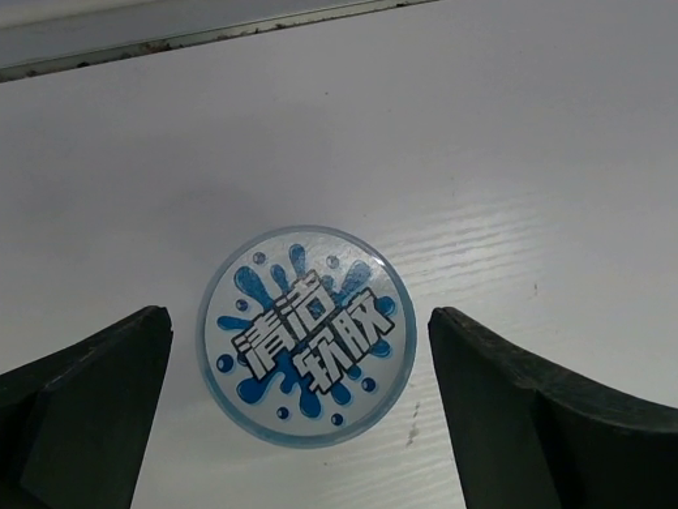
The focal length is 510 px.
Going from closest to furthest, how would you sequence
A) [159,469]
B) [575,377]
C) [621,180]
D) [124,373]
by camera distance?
[575,377] < [124,373] < [159,469] < [621,180]

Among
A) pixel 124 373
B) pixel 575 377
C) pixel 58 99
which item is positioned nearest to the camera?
pixel 575 377

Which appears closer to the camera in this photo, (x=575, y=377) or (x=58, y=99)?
(x=575, y=377)

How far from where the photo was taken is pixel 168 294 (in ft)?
0.68

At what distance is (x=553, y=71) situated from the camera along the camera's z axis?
9.71 inches

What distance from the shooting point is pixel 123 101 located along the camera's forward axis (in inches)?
8.70

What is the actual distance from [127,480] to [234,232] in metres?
0.12

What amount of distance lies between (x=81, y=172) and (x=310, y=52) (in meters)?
0.12

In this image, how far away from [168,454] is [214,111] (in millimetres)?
145

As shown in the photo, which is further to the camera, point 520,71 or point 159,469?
point 520,71

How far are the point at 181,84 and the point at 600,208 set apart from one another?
197 mm

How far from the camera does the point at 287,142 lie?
225mm

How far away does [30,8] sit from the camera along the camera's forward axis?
0.786 feet

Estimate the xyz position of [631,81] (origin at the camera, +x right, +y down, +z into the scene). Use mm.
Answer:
(141, -83, 250)

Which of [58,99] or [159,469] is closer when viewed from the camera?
[159,469]

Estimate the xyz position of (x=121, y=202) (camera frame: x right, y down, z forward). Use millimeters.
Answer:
(-92, -22, 212)

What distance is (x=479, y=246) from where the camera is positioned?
225 mm

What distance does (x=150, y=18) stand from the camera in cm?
24.1

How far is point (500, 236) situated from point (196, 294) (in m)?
0.13

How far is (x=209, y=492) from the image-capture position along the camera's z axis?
193mm

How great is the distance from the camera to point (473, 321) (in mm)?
131

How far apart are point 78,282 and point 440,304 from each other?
0.15 m

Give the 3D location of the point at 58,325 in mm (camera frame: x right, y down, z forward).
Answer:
(-113, 29, 199)
